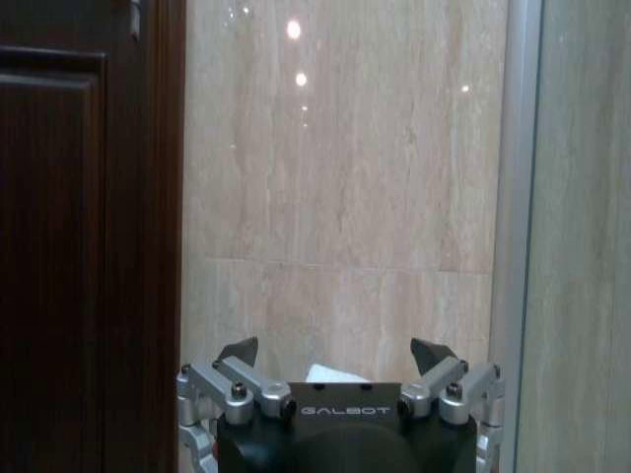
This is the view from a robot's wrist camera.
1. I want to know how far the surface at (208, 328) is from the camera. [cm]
51.3
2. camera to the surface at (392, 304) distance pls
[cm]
52.5
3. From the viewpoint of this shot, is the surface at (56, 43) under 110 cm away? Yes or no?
Yes.
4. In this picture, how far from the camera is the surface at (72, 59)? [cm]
59.0
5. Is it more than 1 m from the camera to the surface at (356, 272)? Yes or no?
No.
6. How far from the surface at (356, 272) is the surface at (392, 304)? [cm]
7.3
